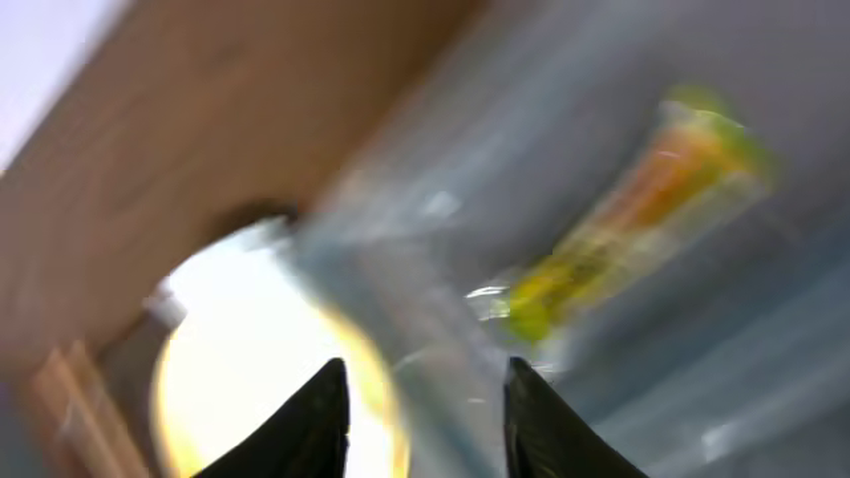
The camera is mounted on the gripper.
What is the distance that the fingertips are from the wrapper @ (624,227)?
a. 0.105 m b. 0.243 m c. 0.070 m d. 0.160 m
d

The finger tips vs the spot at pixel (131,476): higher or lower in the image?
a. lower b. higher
b

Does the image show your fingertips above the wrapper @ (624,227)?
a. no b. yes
a

